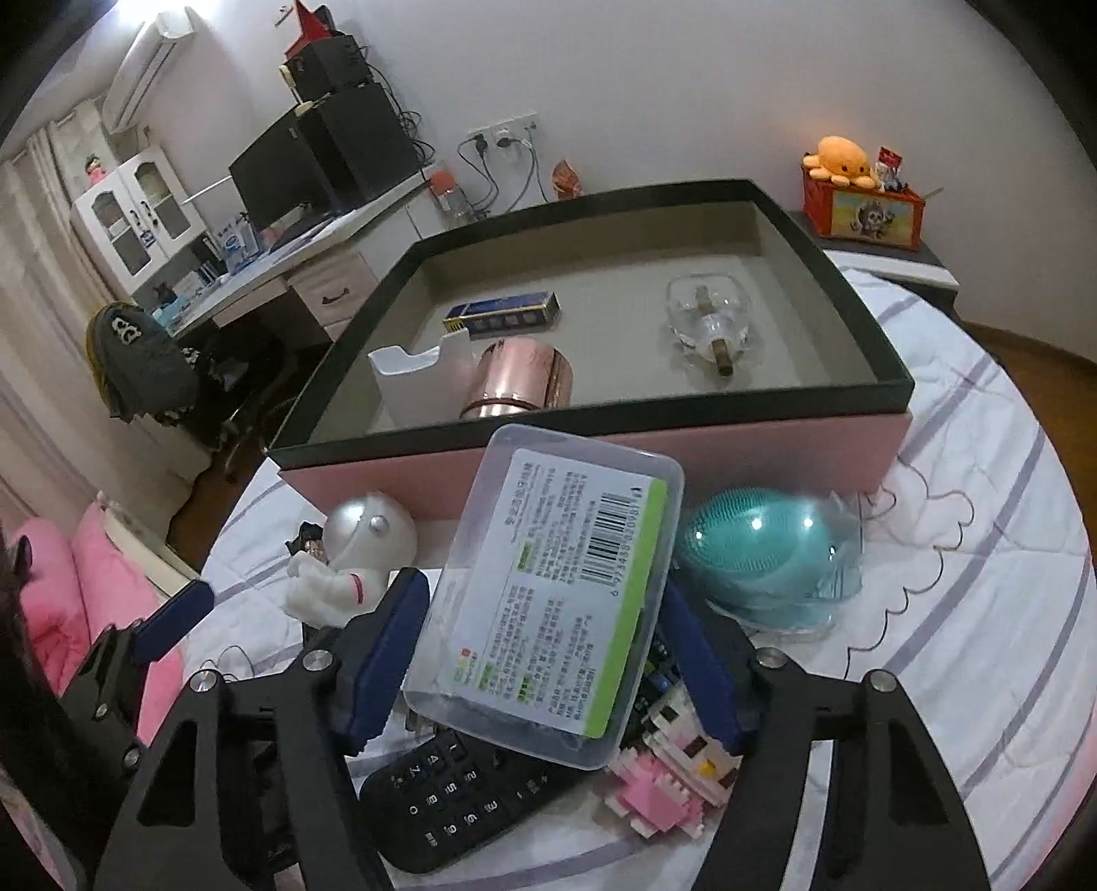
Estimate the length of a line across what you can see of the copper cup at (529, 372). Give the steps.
Actual size ≈ 4.4 cm
Endpoints: (475, 380), (571, 367)
Size in the image = sqrt((571 - 475)^2 + (380 - 367)^2) = 97 px
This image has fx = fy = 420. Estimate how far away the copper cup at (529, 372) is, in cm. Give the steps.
Distance from the camera = focal length * actual size / size in the image = 420 * 4.4 / 97 = 19.1 cm
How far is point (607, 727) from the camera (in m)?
0.090
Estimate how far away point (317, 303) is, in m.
1.030
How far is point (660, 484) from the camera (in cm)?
11.3
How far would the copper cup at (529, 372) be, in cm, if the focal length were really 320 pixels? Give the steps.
Distance from the camera = focal length * actual size / size in the image = 320 * 4.4 / 97 = 14.5 cm
